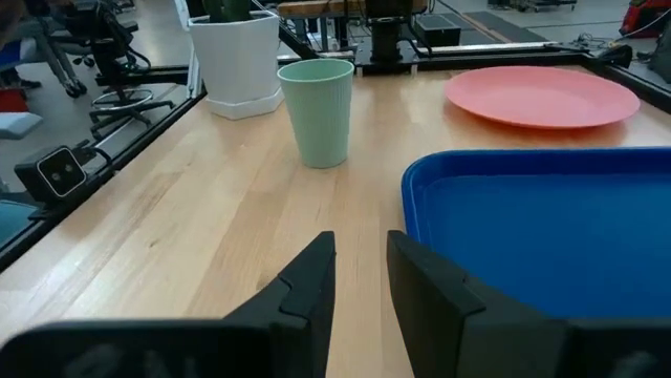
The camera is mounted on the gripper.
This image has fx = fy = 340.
**What's the image-vertical offset of the pale green cup near (306, 99) from the gripper's line in the wrist camera (centimeters)? Count down as positive.**
-2

**distance from fingertips to the tray near (548, 219) (centimeters)?**
26

**Can you see if the pale green cup near (306, 99) is left of the fingertips? Return a boolean.**
True

**How far does the arm still need to advance before the fingertips are even with the pale green cup near (306, 99) (centimeters)?**
25

